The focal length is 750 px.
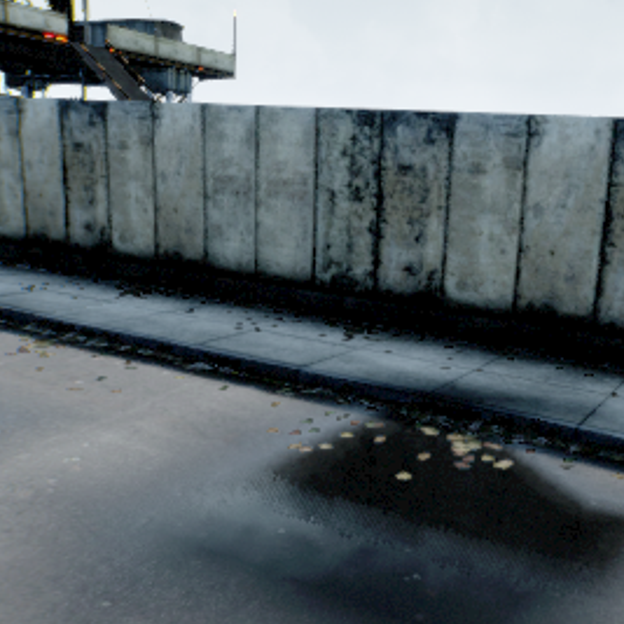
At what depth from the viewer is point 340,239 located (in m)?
12.6

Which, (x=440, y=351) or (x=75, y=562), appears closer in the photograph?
(x=75, y=562)

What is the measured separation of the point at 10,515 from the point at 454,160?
25.5 ft

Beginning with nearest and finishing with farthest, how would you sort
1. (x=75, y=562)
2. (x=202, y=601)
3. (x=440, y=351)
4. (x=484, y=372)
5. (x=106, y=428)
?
(x=202, y=601) < (x=75, y=562) < (x=106, y=428) < (x=484, y=372) < (x=440, y=351)

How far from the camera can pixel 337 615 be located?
469 cm

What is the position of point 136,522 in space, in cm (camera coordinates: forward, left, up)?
(601, 129, -163)

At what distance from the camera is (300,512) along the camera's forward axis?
612 centimetres

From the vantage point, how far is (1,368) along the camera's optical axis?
33.7 ft

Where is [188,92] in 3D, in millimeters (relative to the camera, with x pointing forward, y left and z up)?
(34883, 5046, 9527)

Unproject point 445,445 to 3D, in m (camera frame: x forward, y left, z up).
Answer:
(7.62, -1.42, -1.39)

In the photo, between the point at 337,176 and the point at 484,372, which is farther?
the point at 337,176

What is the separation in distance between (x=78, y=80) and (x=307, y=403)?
104 ft

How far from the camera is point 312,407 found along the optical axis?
8800 mm

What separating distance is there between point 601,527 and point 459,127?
22.9 ft

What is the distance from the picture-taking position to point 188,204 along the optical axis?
14501 millimetres

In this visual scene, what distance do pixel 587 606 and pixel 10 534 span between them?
4.17 meters

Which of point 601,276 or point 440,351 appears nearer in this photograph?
point 601,276

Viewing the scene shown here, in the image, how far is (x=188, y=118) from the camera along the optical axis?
1419 cm

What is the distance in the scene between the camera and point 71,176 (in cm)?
1622

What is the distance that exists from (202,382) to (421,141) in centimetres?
496

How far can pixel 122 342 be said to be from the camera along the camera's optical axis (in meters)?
11.5

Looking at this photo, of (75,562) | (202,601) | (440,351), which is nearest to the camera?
(202,601)

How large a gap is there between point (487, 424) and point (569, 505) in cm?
205
